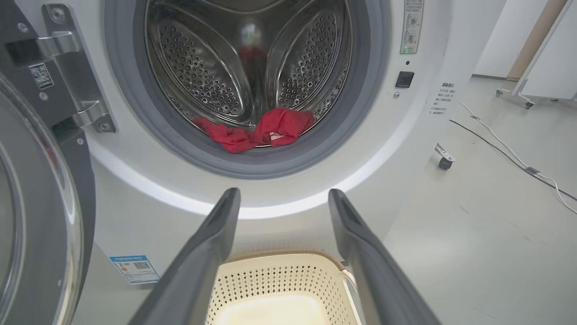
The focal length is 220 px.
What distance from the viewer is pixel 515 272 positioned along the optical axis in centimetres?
58.5

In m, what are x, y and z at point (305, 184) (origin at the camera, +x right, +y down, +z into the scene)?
(0.029, 0.016, 0.374)

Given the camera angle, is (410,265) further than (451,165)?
No

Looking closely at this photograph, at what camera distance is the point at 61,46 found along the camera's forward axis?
192 mm

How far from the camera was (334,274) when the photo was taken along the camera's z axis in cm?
41.8

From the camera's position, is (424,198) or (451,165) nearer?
(424,198)

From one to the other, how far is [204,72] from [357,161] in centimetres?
46.6

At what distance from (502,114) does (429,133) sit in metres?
2.01

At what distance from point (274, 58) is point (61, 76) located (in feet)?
1.46

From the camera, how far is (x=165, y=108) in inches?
11.23

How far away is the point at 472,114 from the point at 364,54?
184.3 cm

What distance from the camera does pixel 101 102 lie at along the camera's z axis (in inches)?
9.62

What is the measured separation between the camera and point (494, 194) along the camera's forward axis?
86.0cm

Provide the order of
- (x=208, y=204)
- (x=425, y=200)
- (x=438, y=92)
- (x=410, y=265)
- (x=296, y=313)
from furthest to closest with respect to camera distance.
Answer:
(x=425, y=200)
(x=410, y=265)
(x=296, y=313)
(x=208, y=204)
(x=438, y=92)

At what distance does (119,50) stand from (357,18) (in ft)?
0.86

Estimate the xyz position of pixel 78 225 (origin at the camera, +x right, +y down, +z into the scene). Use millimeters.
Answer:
(-146, 35, 147)

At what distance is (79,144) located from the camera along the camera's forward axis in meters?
0.22

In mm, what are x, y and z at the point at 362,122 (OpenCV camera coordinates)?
(108, -77, 321)

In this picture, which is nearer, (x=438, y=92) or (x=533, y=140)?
(x=438, y=92)

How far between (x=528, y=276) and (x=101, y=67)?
102.2 centimetres

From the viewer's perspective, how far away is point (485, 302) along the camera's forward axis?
0.51 meters

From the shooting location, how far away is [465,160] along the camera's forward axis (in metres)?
1.06

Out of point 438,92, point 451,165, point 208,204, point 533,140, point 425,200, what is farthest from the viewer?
point 533,140
